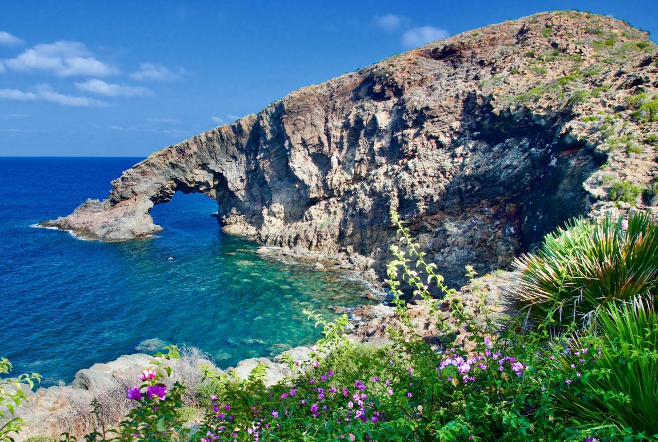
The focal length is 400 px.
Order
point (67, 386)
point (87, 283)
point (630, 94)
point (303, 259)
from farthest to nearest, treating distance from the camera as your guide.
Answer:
point (303, 259) → point (87, 283) → point (630, 94) → point (67, 386)

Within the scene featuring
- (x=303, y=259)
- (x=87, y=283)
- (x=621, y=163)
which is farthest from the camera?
(x=303, y=259)

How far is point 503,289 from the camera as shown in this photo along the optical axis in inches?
336

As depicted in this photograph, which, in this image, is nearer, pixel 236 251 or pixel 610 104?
pixel 610 104

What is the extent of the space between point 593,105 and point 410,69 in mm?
20412

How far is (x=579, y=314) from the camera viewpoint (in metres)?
6.38

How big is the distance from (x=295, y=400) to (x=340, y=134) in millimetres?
39902

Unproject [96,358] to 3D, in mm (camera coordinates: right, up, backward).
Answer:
(-11706, -6943, -20391)

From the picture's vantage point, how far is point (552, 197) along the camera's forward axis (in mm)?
23125

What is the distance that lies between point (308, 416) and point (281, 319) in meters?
21.0

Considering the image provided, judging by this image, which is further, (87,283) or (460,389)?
(87,283)

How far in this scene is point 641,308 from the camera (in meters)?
4.98

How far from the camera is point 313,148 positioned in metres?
45.2

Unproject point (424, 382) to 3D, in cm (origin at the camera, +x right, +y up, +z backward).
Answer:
(107, -180, -450)

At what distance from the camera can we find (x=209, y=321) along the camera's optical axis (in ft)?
83.3

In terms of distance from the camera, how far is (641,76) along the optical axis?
22656 millimetres

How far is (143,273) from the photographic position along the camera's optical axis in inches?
1364

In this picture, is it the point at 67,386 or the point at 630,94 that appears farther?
the point at 630,94

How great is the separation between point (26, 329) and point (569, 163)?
3255 centimetres

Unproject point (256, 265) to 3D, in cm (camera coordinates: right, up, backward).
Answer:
(-677, -411, -3778)

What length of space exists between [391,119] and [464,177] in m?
11.7

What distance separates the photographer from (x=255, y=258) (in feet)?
132

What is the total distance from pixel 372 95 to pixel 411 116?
7154 millimetres
